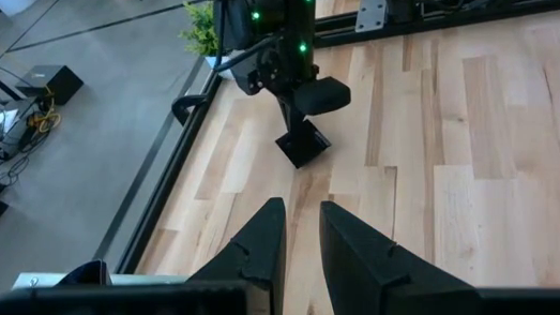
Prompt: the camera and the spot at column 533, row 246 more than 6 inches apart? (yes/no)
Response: Yes

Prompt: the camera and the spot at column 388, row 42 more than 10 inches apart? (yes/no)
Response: Yes

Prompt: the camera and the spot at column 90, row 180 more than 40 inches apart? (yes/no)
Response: Yes

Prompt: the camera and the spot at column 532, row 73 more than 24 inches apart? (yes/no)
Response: No

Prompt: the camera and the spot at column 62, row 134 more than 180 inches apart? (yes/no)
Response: No

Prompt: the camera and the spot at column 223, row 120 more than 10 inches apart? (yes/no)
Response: Yes

